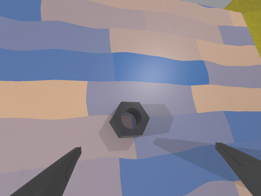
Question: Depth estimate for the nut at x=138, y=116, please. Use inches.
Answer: About 6.5 in from the camera.

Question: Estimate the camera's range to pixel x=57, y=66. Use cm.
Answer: Looks like 17.0 cm.

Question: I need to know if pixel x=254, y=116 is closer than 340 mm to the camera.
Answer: Yes.

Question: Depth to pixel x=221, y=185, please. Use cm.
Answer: Somewhere near 17.6 cm.

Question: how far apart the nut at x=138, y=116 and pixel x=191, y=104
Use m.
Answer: ~0.077 m

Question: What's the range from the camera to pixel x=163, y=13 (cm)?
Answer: About 24.6 cm.

